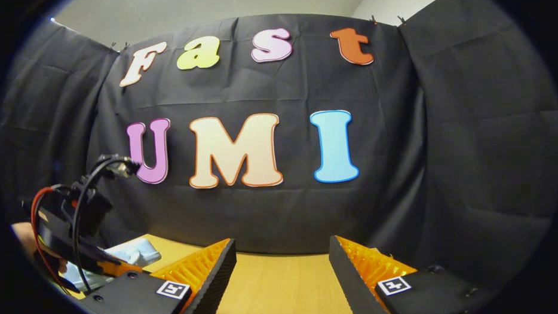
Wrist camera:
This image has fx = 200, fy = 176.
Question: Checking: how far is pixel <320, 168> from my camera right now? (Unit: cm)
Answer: It's about 74.5 centimeters away.

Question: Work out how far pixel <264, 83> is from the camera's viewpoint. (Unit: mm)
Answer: Approximately 790 millimeters.

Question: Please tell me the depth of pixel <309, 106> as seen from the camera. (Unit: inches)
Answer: Pixel <309, 106> sits about 30.6 inches away.

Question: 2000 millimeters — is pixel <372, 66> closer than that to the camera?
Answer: Yes

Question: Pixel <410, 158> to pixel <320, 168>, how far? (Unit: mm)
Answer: That's roughly 437 millimeters.

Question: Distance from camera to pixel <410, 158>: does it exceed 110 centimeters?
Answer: No

